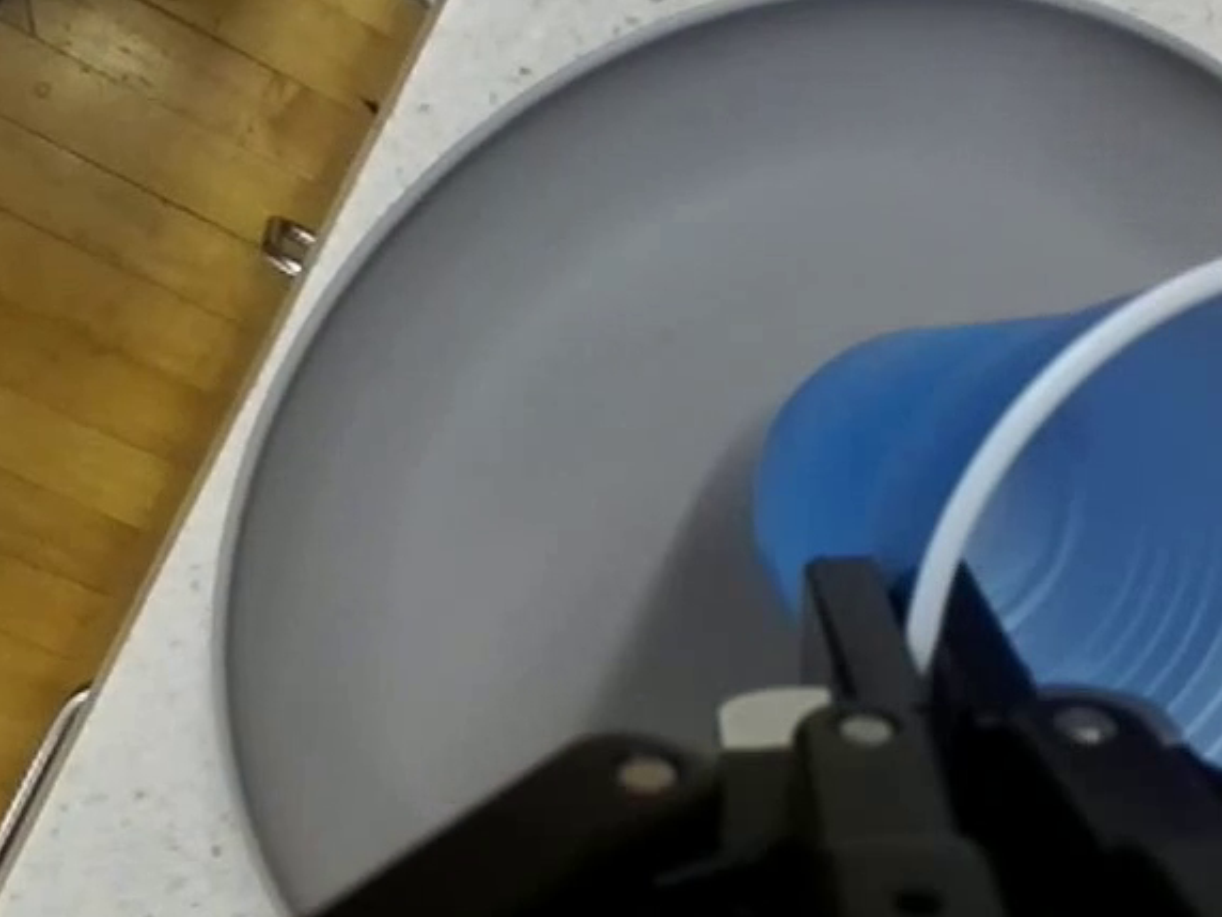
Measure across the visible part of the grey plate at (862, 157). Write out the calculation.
Physical size ≈ 21.7 cm
Edge pixels: (229, 725), (1124, 20)
Size in pixels = sqrt((1124 - 229)^2 + (725 - 20)^2) = 1139 px
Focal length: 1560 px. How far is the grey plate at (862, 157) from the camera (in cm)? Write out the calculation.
Distance = focal length * physical size / size in pixels = 1560 * 21.7 / 1139 = 29.7 cm
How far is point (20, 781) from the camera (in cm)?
121.6
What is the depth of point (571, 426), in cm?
30.9
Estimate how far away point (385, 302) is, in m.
0.29
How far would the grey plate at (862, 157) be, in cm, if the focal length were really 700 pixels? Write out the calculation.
Distance = focal length * physical size / size in pixels = 700 * 21.7 / 1139 = 13.3 cm
